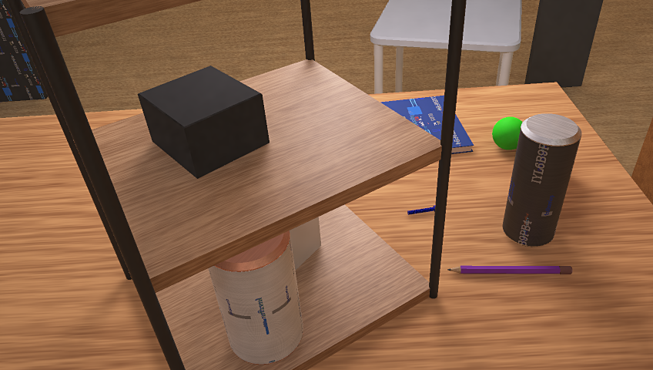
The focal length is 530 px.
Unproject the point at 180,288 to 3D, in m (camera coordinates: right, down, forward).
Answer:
(-0.144, 0.102, 0.524)

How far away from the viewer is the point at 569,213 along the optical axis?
592 millimetres

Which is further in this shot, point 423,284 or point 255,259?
point 423,284

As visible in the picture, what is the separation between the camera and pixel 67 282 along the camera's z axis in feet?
1.831

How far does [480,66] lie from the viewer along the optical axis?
7.899 feet

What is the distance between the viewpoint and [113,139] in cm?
44.3

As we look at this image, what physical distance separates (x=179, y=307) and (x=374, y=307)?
18.5 centimetres

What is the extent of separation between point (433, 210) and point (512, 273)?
4.65 inches

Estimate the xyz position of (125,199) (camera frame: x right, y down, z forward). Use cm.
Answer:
(-14.3, 1.0, 37.8)

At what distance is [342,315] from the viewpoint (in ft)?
1.593

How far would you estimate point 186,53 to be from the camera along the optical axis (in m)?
2.736

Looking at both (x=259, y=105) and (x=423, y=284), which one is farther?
(x=423, y=284)

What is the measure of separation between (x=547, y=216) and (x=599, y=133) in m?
1.614

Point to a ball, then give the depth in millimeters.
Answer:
[507,132], 669 millimeters

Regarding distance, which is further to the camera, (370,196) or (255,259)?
(370,196)

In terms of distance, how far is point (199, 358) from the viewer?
45.9 centimetres

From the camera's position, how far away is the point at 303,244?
527mm

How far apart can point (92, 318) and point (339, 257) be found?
0.249m

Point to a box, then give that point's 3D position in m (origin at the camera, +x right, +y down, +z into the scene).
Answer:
(205, 119), at (-0.085, -0.046, 0.372)

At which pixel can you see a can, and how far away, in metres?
[260, 301], 0.398 metres
